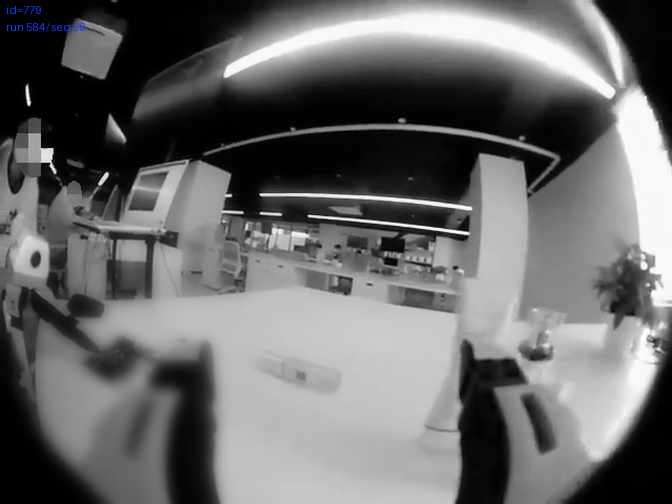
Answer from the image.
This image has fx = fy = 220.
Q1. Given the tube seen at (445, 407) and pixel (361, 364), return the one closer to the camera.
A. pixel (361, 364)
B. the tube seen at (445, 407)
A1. B

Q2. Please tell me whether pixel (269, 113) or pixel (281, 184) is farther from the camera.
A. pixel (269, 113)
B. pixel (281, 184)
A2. B

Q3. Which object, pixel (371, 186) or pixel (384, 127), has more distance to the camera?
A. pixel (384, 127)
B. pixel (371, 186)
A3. B

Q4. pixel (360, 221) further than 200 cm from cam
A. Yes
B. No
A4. A

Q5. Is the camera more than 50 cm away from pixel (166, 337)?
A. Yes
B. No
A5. B

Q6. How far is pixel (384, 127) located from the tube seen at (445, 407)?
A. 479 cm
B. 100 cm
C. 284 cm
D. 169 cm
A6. C

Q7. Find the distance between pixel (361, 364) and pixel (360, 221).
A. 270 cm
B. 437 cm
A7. B

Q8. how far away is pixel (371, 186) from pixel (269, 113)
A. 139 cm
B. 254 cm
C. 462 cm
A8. B

